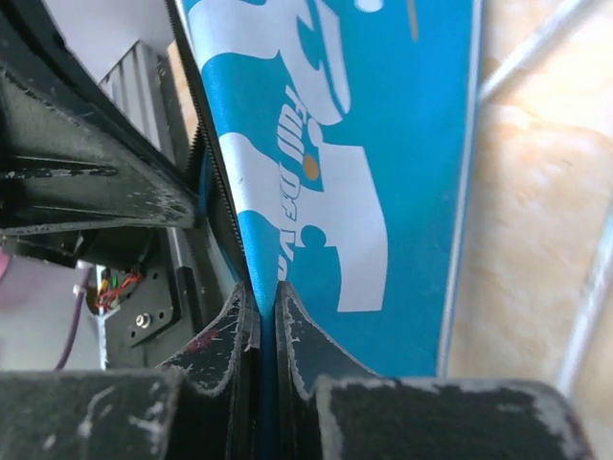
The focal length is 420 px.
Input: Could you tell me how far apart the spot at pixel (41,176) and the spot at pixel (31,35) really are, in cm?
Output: 4.8 cm.
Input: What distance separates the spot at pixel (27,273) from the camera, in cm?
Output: 54.0 cm.
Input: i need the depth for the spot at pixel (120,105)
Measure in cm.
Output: 52.7 cm.
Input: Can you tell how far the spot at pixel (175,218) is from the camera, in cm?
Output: 16.3 cm.
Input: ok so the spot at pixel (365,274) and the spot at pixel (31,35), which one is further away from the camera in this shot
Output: The spot at pixel (365,274).
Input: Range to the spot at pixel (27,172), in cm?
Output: 14.3 cm.
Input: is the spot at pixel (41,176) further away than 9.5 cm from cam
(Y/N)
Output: Y.
